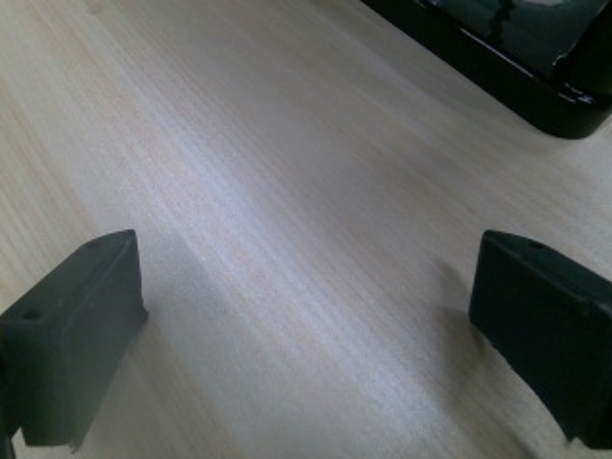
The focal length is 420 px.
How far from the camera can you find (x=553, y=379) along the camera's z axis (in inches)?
2.88

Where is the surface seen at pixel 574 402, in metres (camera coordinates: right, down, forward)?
(0.042, 0.027, 0.069)

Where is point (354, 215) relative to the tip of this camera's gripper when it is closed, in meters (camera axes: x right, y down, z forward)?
(0.015, -0.010, 0.004)

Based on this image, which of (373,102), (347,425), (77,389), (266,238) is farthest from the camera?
(373,102)

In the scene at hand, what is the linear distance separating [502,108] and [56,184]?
0.459 feet

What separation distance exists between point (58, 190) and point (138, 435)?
72 millimetres

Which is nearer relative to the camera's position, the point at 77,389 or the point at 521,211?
the point at 77,389

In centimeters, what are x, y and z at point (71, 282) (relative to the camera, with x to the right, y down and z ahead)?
(-3.8, 0.9, 6.4)

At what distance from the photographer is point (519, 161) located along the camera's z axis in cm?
12.9

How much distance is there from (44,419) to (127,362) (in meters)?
0.04

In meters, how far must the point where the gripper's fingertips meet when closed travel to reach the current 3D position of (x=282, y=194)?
0.02

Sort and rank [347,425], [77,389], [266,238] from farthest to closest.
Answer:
1. [266,238]
2. [347,425]
3. [77,389]

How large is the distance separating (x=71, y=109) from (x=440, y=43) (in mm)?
126

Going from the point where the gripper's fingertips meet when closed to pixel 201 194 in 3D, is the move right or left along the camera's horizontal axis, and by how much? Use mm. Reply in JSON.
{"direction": "left", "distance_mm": 29}

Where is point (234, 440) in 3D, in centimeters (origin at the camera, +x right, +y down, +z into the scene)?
(-1.5, 4.5, 8.8)

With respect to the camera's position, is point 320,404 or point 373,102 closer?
point 320,404

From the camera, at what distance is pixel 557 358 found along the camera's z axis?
2.84 inches

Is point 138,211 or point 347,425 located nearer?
point 347,425

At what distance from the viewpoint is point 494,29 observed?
13.6 cm

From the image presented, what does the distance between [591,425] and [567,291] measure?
20mm

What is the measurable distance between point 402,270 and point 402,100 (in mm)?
60

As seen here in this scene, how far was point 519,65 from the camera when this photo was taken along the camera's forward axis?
0.13 metres

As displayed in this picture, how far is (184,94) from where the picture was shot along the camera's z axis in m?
0.14

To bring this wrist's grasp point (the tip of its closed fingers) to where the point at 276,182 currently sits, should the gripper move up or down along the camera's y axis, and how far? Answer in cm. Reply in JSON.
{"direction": "up", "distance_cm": 2.0}

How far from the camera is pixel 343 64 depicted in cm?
14.5

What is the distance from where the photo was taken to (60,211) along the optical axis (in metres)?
0.11

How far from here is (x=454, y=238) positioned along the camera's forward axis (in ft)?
0.38
